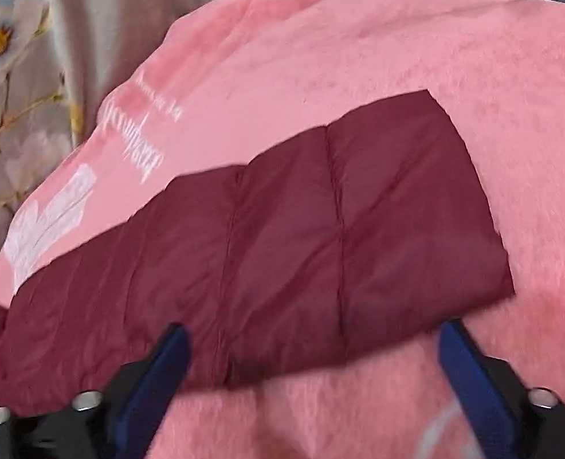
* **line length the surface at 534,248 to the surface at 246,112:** 23.9 cm
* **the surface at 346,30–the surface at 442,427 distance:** 32.4 cm
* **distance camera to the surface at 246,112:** 28.3 cm
